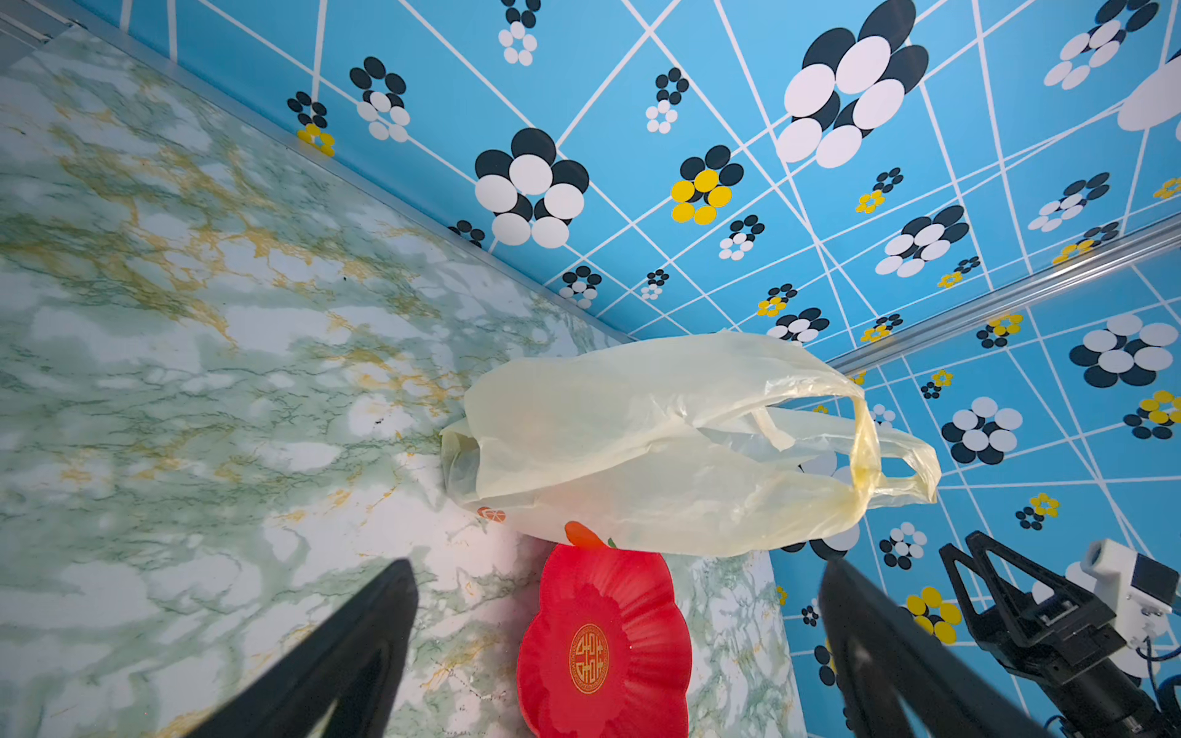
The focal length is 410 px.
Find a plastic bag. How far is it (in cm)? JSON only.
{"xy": [633, 447], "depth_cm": 25.5}
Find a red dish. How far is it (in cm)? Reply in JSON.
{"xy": [604, 665], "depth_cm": 48.2}
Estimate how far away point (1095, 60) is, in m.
0.468
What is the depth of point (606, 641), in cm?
49.5
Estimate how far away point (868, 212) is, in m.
0.621
